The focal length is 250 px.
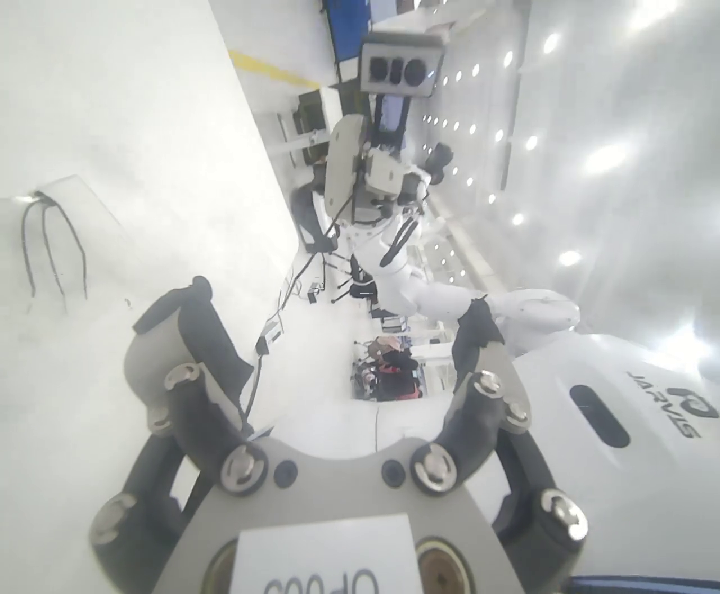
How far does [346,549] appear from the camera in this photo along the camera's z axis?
4.8 centimetres

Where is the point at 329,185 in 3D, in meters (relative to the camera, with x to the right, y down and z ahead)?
(-0.012, -0.077, 0.175)

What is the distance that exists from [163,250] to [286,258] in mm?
359

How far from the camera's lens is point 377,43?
0.194 metres

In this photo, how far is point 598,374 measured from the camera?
11.95 inches

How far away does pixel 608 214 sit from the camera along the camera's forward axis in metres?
3.521

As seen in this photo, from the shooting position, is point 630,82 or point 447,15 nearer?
point 630,82

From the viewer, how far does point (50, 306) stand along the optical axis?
0.204 metres

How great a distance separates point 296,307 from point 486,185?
18.008ft

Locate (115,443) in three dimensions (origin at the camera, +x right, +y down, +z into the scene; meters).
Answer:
(-0.216, 0.139, 0.235)

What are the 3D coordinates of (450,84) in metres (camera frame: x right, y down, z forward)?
(2.366, -4.779, 5.686)

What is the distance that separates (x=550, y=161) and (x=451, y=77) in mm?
3207

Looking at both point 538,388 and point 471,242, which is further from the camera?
point 471,242

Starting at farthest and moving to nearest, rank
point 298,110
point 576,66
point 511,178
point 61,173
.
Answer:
1. point 511,178
2. point 576,66
3. point 298,110
4. point 61,173

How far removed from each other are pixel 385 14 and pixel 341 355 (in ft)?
21.314

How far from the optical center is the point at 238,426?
0.073 m

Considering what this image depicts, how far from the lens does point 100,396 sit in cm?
22.9

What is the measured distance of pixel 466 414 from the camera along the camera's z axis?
0.073 meters

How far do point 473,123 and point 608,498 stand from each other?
278.43 inches

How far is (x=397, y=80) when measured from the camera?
0.208m

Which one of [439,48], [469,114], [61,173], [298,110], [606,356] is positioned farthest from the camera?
[469,114]

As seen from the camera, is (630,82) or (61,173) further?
(630,82)

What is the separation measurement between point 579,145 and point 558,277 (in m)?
2.045
